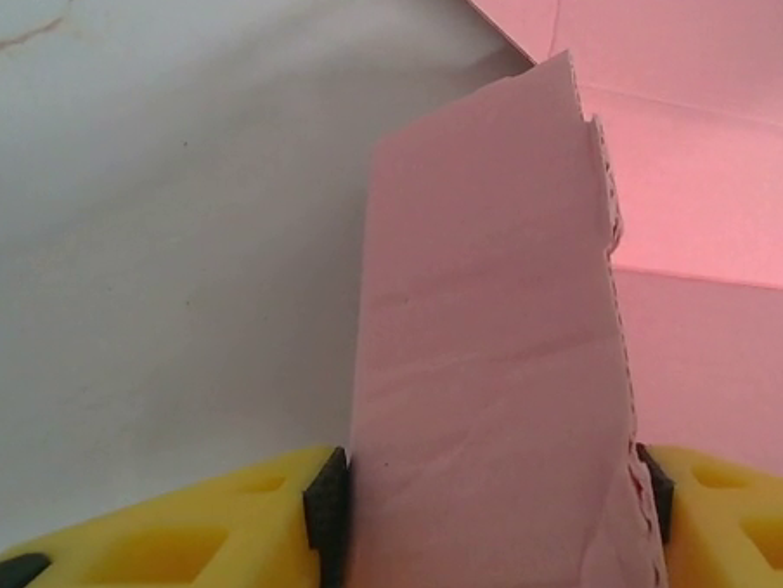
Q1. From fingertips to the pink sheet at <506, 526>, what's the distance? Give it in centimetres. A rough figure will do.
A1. 2

